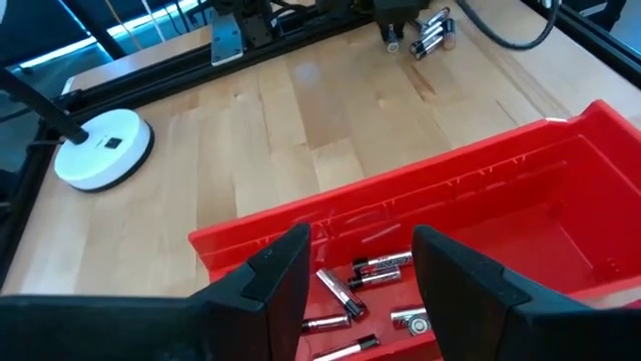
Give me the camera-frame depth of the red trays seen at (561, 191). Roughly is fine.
About 25 centimetres.
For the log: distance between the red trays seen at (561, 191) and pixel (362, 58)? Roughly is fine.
About 29 centimetres.
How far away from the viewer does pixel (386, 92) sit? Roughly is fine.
About 39 centimetres.
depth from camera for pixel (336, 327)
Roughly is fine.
About 26 centimetres.
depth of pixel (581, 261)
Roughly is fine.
About 24 centimetres.
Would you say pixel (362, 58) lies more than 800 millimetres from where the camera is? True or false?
False.
